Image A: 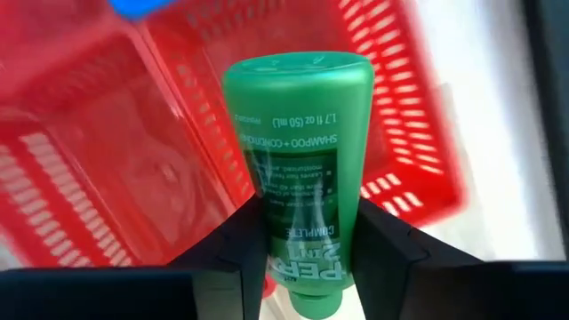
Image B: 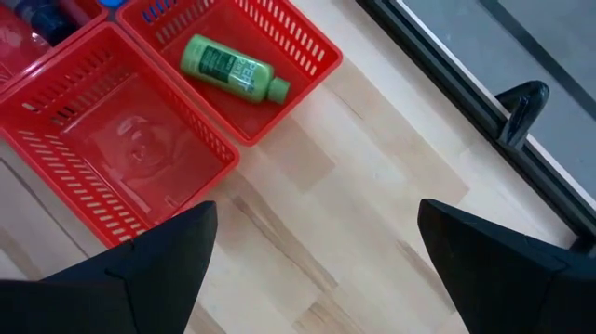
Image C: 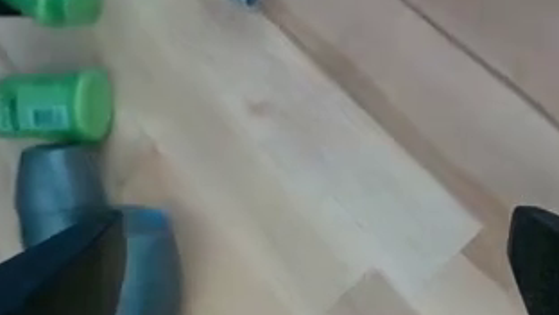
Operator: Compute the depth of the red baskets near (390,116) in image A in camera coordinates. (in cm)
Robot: 18.3 cm.
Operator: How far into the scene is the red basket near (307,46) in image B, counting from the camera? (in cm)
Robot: 27.0 cm.
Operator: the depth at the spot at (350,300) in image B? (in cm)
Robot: 27.8 cm.
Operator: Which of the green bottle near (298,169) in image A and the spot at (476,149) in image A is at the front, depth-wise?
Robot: The green bottle near (298,169) in image A.
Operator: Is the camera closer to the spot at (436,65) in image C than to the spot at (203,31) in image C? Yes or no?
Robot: Yes.
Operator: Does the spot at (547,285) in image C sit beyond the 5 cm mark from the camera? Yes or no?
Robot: Yes.
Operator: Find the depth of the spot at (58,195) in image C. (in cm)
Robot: 28.5 cm.
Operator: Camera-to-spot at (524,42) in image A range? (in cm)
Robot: 18.3 cm.
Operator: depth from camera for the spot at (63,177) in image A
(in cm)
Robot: 18.3 cm.
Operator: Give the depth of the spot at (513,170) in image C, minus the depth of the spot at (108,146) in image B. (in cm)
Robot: -5.6 cm.
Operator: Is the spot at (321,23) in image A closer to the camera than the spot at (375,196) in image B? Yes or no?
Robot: Yes.
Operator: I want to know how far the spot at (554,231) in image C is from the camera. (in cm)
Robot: 9.4 cm.
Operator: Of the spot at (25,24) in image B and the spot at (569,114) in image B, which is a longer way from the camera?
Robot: The spot at (569,114) in image B.
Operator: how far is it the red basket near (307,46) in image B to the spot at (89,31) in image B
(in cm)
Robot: 17.3 cm.
